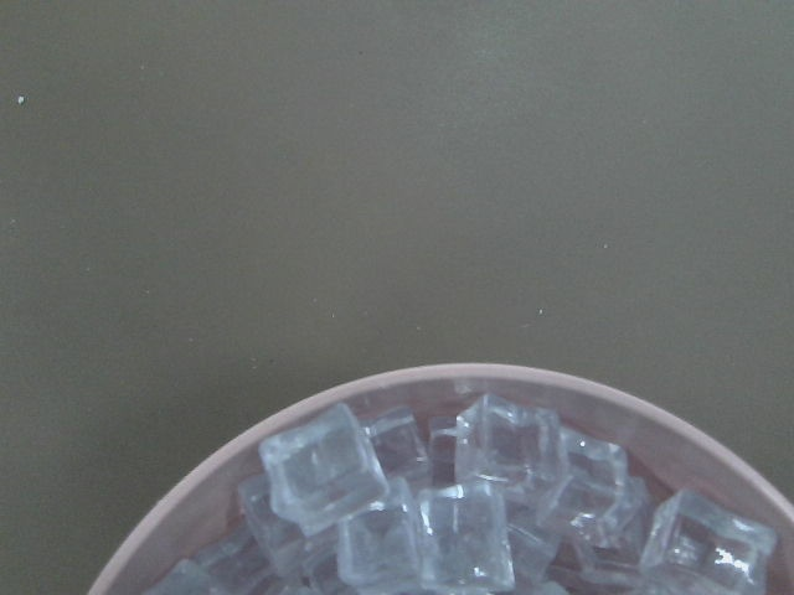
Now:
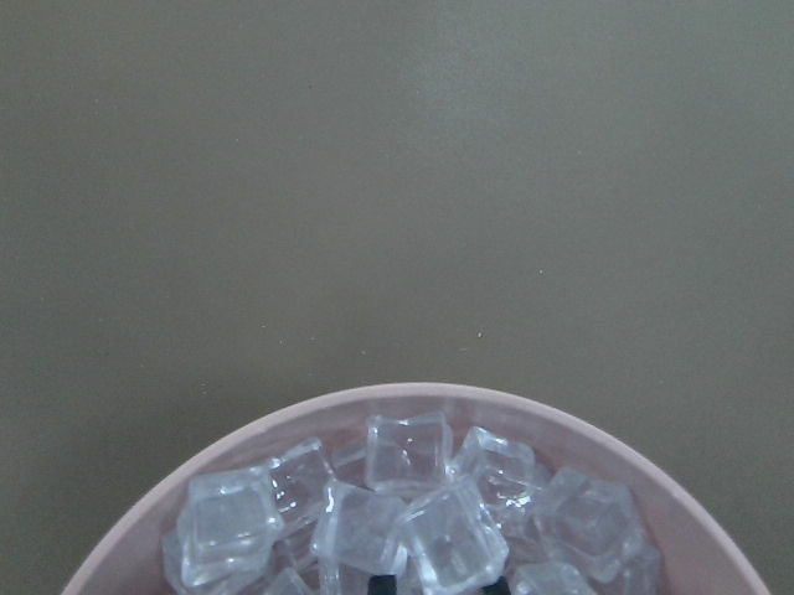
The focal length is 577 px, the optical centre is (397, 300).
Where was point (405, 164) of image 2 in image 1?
[462, 133]
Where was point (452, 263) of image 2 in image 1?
[511, 237]
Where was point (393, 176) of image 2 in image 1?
[450, 146]
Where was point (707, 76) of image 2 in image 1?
[783, 43]
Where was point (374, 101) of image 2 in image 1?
[429, 67]
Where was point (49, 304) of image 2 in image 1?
[97, 273]
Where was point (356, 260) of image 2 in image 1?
[411, 233]
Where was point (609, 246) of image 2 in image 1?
[679, 221]
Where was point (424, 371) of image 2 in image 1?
[482, 349]
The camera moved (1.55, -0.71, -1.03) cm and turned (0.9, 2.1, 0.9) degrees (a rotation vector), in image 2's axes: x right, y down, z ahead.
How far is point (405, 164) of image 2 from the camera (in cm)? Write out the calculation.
Same point in image 1: (462, 133)
Lens distortion: small
With the camera's turn undone = (462, 133) rotated by (-0.9, -2.1, -0.9) degrees = (438, 142)
Disparity in x = 438 − 405 = 33 px
Pixels from centre = 438 − 397 = 41 px
Depth = (focal length × move right − pixels from centre × move ahead) ÷ disparity = (577 × 1.55 − 41 × (-1.03)) ÷ 33 = (894.35 − (-42.23)) ÷ 33 = 936.58 ÷ 33 = 28.4 cm
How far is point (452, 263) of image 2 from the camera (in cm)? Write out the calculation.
Same point in image 1: (511, 237)
Lens distortion: small
With the camera's turn undone = (511, 237) rotated by (-0.9, -2.1, -0.9) degrees = (488, 245)
Disparity in x = 488 − 452 = 36 px
Pixels from centre = 488 − 397 = 91 px
Depth = (focal length × move right − pixels from centre × move ahead) ÷ disparity = (577 × 1.55 − 91 × (-1.03)) ÷ 36 = (894.35 − (-93.73)) ÷ 36 = 988.08 ÷ 36 = 27.4 cm
